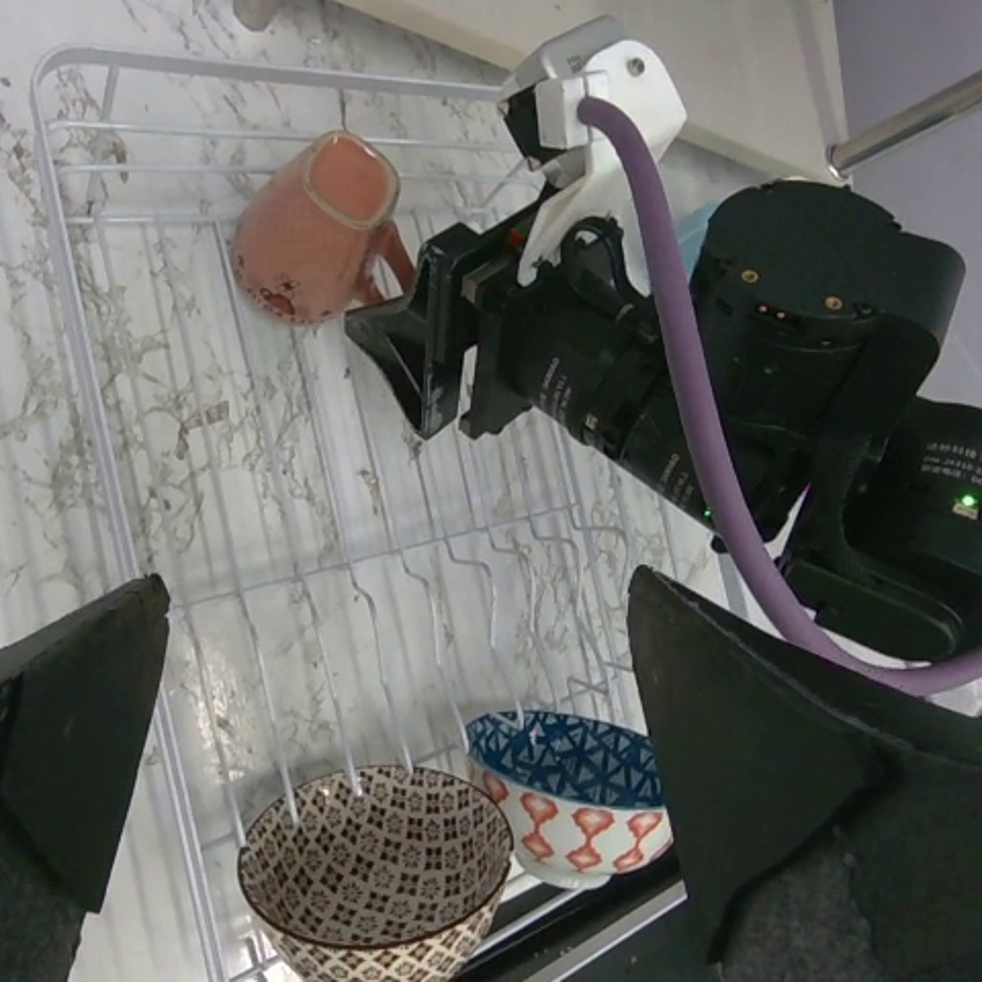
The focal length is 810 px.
**Along the gripper's pointing direction, how far is the fingertip plane from the brown-white bowl at (381, 884) in centimetres? Return JSON.**
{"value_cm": 1.8}

**Looking at this frame, should the TCP go left to align with the salmon-pink mug at (314, 236)? Return JSON.**
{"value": true}

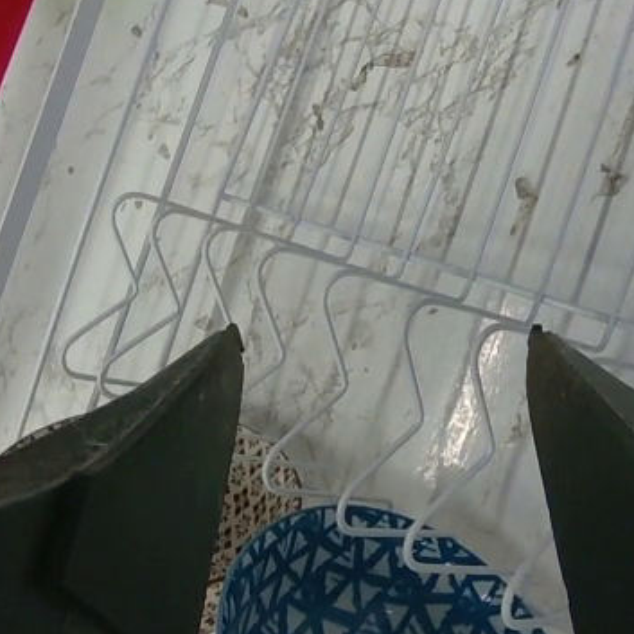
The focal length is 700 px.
**Looking at this frame, should the TCP go left to align with the blue-lined bowl at (317, 604)? Return JSON.**
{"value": true}

